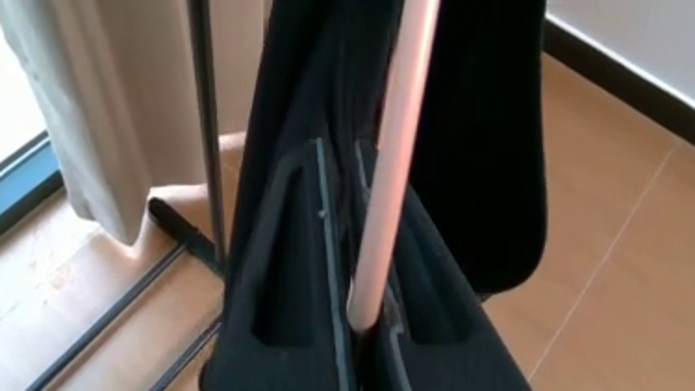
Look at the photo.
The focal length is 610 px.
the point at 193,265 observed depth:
1196mm.
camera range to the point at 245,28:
1004mm.
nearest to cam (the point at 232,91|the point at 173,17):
The point at 173,17.
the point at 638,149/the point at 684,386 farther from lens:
The point at 638,149.
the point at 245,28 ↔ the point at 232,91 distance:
155mm.
